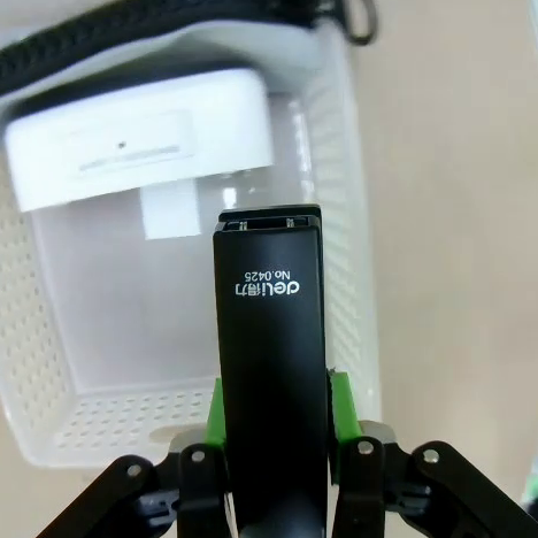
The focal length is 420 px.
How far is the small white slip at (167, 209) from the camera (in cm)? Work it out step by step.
True size ~ 3.6 cm
Opposite edges: (142, 213), (197, 206)
Apparent size = sqrt((197 - 142)**2 + (213 - 206)**2) = 55 px
Depth = focal length * true size / apparent size = 420 * 3.6 / 55 = 27.5 cm
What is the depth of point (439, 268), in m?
0.274
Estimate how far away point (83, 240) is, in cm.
26.4
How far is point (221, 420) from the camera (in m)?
0.120
